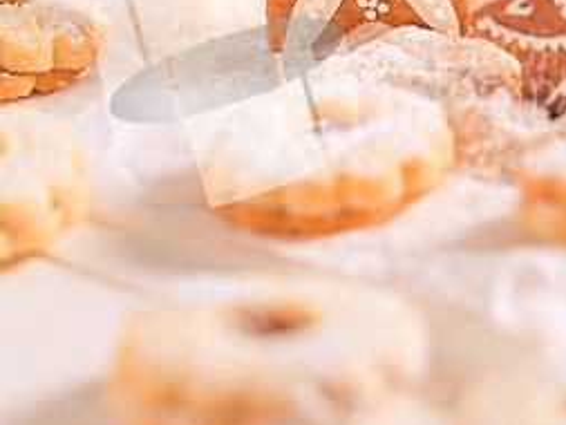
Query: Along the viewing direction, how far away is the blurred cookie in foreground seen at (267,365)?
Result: Roughly 30.9 cm from the viewpoint.
